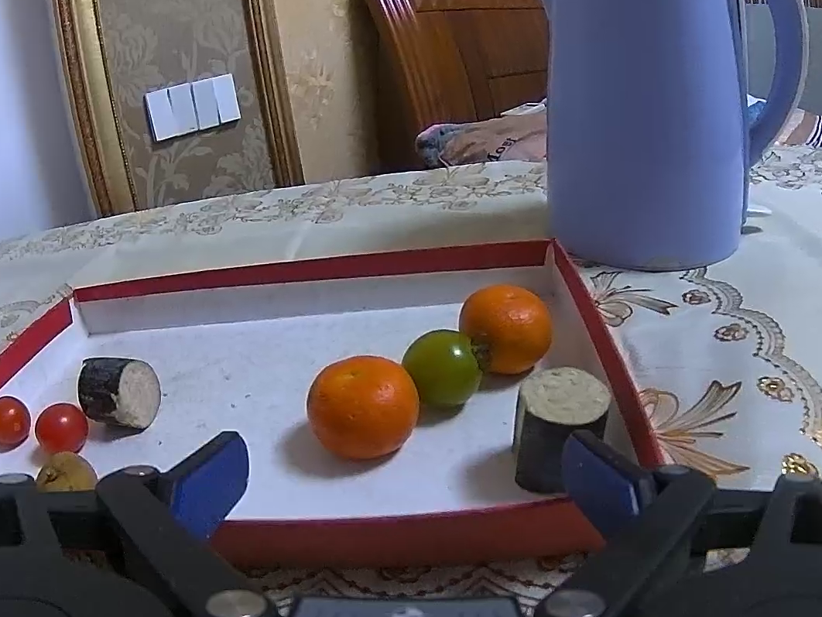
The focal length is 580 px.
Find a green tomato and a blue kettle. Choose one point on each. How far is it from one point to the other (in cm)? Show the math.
Green tomato: pixel (441, 362), depth ~ 23.8 cm
Blue kettle: pixel (652, 138), depth ~ 33.0 cm
Gap across the image ~ 18.8 cm
Depth gap = 33.0 - 23.8 = 9.2 cm
Total distance = sqrt(gap across the image**2 + depth gap**2) = sqrt(18.8**2 + 9.2**2) = 20.9 cm
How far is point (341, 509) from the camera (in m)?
0.206
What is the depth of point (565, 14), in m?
0.338
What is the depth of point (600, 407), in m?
0.190
